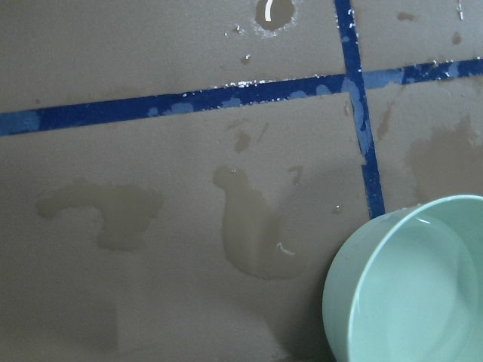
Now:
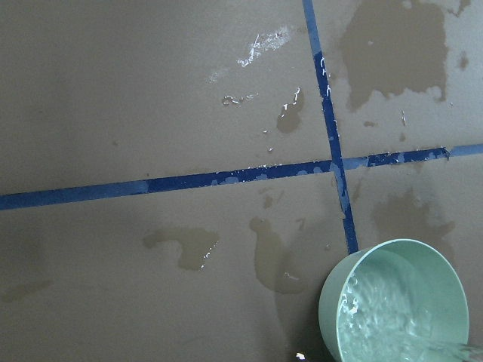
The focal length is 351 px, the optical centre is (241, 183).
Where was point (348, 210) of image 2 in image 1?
[370, 151]
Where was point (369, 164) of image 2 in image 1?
[404, 81]
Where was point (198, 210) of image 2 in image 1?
[128, 157]
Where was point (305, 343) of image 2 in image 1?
[304, 352]
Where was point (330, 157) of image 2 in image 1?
[343, 70]
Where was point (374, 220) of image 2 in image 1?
[411, 166]
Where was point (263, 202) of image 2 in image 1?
[234, 142]
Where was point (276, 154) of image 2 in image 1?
[255, 66]
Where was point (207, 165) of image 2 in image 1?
[140, 84]
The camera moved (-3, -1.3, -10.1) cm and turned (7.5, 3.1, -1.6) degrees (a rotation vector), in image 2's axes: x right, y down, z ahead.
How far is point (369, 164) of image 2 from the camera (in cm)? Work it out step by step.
In image 1: (404, 81)
Lens distortion: small
Corrected for the turn = (404, 81) rotated by (-7.5, -3.1, 1.6) degrees = (379, 135)
Parallax in y = 135 - 164 = -29 px
Pixels from centre = 135 - 183 = -48 px
Depth = (focal length · move down - pixels from centre · move ahead) / parallax = (351 · (-1.3) - (-48) · (-10.1)) / (-29) = (-456.3 - 484.8) / (-29) = -941.1 / (-29) = 32.5 cm
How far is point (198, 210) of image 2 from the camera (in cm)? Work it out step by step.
In image 1: (128, 157)
Lens distortion: small
Corrected for the turn = (128, 157) rotated by (-7.5, -3.1, 1.6) degrees = (107, 199)
Parallax in x = 107 - 198 = -91 px
Pixels from centre = 107 - 241 = -134 px
Depth = (focal length · move right - pixels from centre · move ahead) / parallax = (351 · (-3) - (-134) · (-10.1)) / (-91) = (-1053 - 1353.4) / (-91) = -2406.4 / (-91) = 26.4 cm
